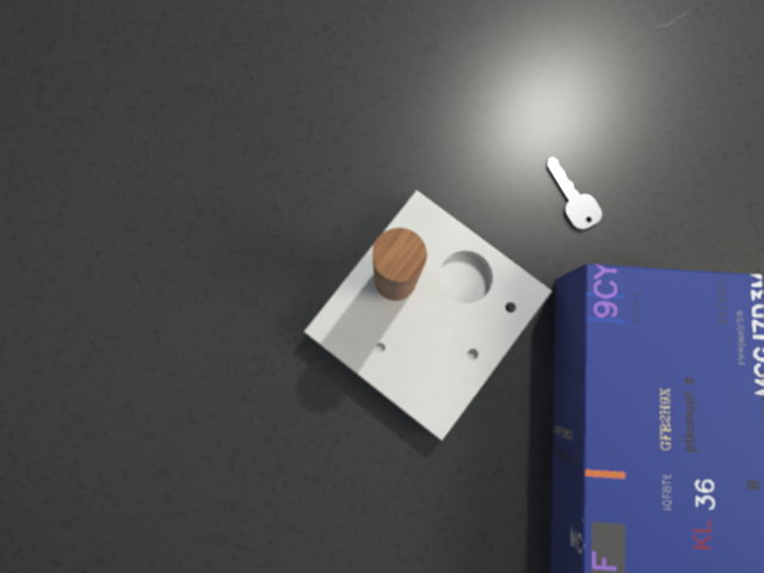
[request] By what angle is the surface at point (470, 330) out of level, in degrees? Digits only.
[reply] 0
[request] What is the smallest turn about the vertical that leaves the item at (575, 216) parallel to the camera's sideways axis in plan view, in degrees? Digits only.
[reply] 62
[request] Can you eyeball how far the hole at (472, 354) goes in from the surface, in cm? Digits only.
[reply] 0.4
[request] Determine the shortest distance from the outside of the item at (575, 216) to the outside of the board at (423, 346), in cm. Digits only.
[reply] 4.3
